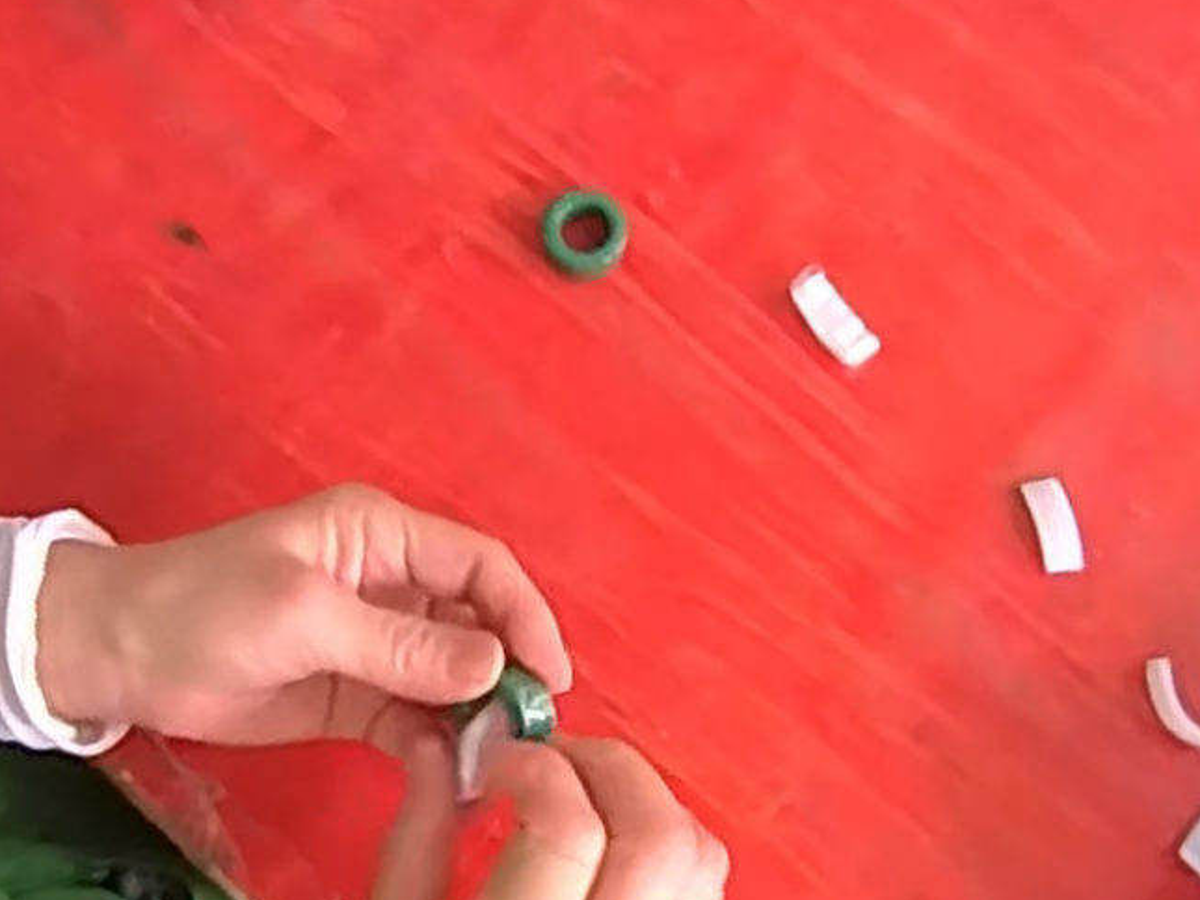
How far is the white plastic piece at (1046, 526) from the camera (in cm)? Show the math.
Endpoints: (1038, 477), (1071, 576)
Real span ≈ 3.7 cm
Span in the image = sqrt((1071 - 1038)^2 + (576 - 477)^2) = 104 px
Focal length ≈ 1400 px
Distance from the camera = focal length * real span / span in the image = 1400 * 3.7 / 104 = 49.8 cm
